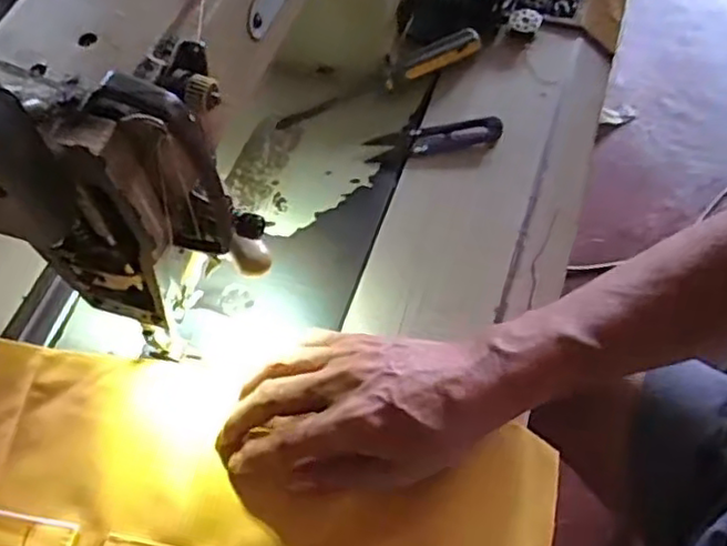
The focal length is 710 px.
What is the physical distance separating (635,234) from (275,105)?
1.057 meters

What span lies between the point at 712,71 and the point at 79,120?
1.714m

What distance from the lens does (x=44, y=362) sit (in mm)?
450

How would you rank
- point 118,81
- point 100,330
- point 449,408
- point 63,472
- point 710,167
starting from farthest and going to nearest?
point 710,167 → point 100,330 → point 63,472 → point 449,408 → point 118,81

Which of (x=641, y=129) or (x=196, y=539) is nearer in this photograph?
(x=196, y=539)

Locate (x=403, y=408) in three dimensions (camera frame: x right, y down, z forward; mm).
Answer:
(21, 70, 369)

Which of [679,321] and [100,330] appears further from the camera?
[100,330]

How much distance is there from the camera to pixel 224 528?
1.287 ft

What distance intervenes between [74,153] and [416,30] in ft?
1.290

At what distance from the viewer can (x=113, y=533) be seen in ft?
1.285

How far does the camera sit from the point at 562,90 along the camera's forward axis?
56.0 cm

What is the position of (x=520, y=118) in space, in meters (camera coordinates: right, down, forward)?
(0.118, -0.117, 0.540)

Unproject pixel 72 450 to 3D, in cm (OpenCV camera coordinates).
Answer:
(-17.2, 10.5, 42.1)

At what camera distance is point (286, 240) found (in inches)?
19.57

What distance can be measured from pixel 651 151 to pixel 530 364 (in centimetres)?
128.2

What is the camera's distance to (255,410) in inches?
15.33

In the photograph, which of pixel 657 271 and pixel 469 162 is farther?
pixel 469 162

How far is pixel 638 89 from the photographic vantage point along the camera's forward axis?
1.604 metres

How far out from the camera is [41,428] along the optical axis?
16.85 inches

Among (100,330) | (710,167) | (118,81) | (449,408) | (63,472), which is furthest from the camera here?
(710,167)

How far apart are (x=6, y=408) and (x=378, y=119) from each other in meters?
0.323

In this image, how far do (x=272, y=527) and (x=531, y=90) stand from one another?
37.3 cm

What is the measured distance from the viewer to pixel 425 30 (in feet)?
1.922
